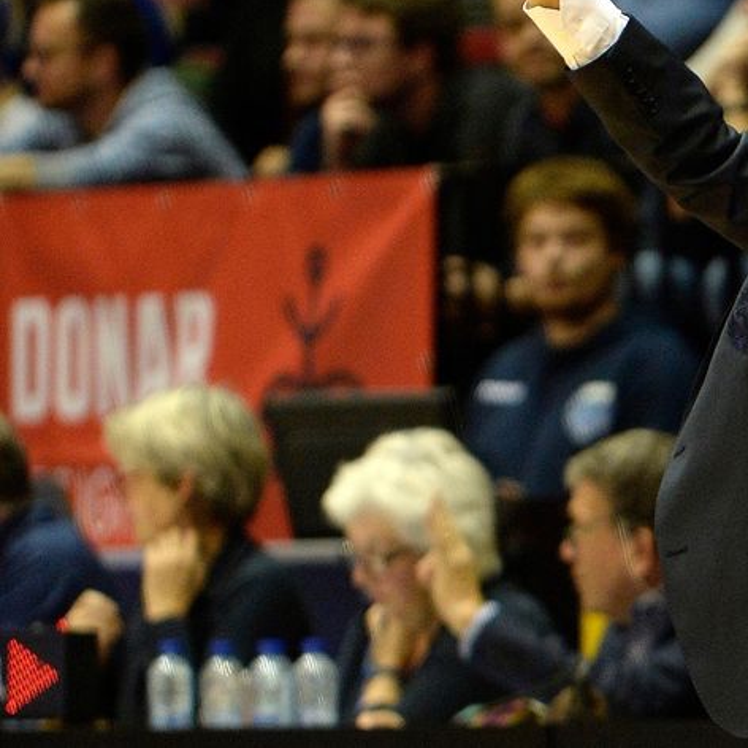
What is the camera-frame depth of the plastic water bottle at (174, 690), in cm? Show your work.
Opposite edges: (171, 638), (171, 730)
True size parallel to the image plane ≈ 22.6 cm
Size in pixels = 730 - 638 = 92 px
Focal length ≈ 5220 px
Depth = focal length * true size / size in pixels = 5220 * 22.6 / 92 = 1282.3 cm
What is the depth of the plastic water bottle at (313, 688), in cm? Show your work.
Opposite edges: (314, 637), (318, 727)
True size parallel to the image plane ≈ 22.4 cm
Size in pixels = sqrt((318 - 314)^2 + (727 - 637)^2) = 90 px
Depth = focal length * true size / size in pixels = 5220 * 22.4 / 90 = 1299.2 cm
